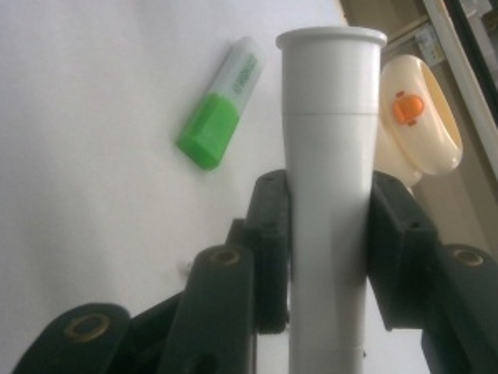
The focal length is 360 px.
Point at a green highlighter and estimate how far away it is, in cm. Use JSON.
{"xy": [206, 133], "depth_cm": 18.8}
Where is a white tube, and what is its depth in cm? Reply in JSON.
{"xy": [329, 54], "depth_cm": 7.7}
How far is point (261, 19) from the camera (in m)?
0.312
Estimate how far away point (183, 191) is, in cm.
17.9
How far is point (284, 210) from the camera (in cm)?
8.0
